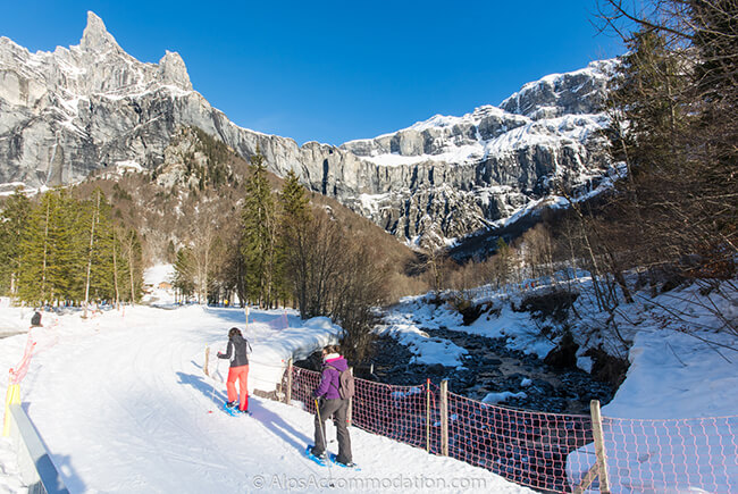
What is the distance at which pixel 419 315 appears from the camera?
53.1 meters

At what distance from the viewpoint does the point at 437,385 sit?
16234 mm

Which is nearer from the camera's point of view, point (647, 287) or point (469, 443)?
point (469, 443)

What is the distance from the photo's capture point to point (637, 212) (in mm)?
7809

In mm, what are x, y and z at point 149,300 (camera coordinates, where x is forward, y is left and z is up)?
(68625, 43586, -10587)

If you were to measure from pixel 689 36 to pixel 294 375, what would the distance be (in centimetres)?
1232

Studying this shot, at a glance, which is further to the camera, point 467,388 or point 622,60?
point 467,388

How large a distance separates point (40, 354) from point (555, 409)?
1762 cm

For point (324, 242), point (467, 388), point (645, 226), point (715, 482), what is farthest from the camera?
point (324, 242)

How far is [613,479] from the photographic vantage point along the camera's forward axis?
555 cm

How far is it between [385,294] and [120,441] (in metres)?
22.9

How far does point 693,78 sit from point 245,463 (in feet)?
28.0

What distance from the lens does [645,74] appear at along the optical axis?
19.8ft

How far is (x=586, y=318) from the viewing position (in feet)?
66.8

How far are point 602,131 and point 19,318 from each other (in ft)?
117

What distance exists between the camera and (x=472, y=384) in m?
15.2

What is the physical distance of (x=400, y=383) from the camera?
627 inches

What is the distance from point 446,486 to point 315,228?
20.4 m

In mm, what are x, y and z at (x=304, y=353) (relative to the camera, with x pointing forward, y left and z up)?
(14656, 2718, -4522)

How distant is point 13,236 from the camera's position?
39.2 m

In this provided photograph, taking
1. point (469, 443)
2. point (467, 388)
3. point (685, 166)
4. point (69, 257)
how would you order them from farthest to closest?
point (69, 257), point (467, 388), point (469, 443), point (685, 166)

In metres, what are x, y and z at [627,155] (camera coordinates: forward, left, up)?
(14.04, -10.48, 3.73)

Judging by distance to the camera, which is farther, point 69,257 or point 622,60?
point 69,257
